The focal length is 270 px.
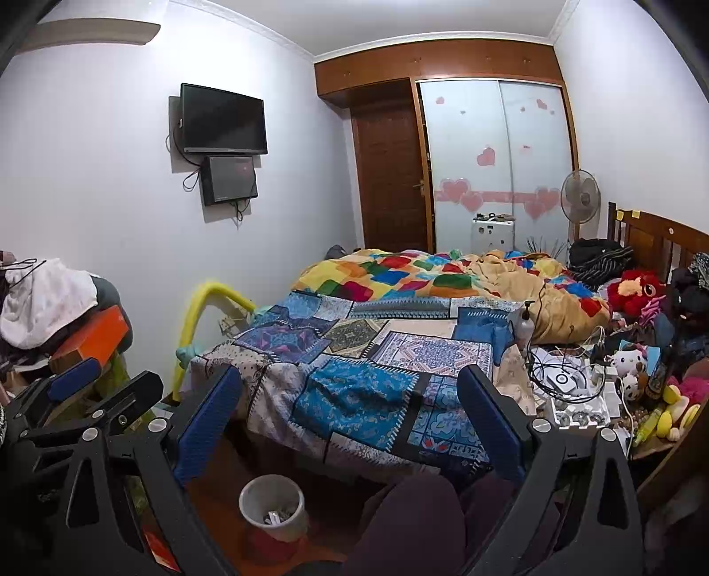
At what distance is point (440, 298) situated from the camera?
92.0 cm

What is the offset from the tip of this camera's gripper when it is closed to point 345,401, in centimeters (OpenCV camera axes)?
(-0.1, 21.1, 46.4)

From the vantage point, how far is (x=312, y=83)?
7.118ft

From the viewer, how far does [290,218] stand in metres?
2.11

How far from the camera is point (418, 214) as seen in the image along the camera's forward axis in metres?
3.01

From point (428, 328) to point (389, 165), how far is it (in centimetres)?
266.5

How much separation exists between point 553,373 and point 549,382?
0.150 ft

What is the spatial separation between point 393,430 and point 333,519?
447 mm

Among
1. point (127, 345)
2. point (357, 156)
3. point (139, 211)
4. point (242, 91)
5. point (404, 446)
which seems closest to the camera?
point (404, 446)

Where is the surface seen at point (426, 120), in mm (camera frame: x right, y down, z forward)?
(730, -1577, 2056)

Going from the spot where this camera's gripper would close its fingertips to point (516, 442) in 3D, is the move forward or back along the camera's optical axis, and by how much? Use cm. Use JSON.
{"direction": "back", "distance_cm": 5.0}

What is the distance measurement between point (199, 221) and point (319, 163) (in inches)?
60.95

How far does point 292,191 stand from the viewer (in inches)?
83.04

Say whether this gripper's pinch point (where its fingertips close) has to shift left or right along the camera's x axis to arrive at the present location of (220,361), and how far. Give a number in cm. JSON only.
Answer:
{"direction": "left", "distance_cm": 35.3}

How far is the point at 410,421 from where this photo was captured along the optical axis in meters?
0.54

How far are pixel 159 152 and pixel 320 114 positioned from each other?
1936mm

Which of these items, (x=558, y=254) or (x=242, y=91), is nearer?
(x=242, y=91)

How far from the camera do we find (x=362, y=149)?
9.711 ft

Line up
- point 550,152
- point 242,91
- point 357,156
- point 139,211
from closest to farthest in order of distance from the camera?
point 139,211, point 242,91, point 550,152, point 357,156

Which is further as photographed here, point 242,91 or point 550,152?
point 550,152

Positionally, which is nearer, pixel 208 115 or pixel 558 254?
pixel 208 115

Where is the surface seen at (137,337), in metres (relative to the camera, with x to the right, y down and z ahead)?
(-0.971, 0.203, 0.989)

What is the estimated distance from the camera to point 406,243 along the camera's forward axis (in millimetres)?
3187

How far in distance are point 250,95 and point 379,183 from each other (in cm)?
189.2

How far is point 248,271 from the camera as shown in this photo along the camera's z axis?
67.55 inches

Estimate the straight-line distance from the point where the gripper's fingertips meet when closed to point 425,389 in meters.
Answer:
0.49

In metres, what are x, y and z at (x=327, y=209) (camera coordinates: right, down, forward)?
(-0.184, -0.852, 2.670)
